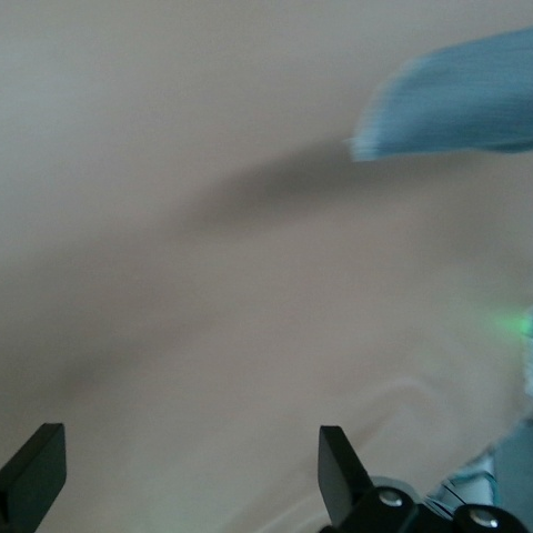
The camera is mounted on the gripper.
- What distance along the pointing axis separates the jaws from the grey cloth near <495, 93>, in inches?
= 2.1
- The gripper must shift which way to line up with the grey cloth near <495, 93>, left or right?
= right
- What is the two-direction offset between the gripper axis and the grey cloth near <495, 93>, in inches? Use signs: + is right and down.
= (5.6, -5.7)
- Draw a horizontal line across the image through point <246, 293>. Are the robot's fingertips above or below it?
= below
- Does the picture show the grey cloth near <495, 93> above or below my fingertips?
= above
